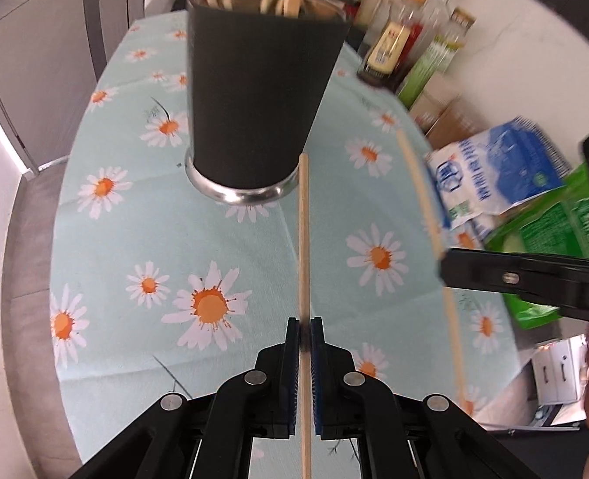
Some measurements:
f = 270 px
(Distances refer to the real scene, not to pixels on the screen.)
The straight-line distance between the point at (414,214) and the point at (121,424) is 339 mm.
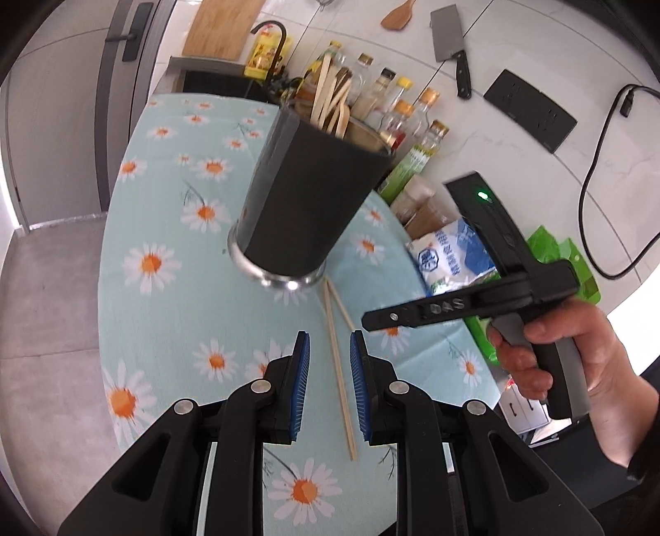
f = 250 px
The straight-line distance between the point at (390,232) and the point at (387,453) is 348 mm.
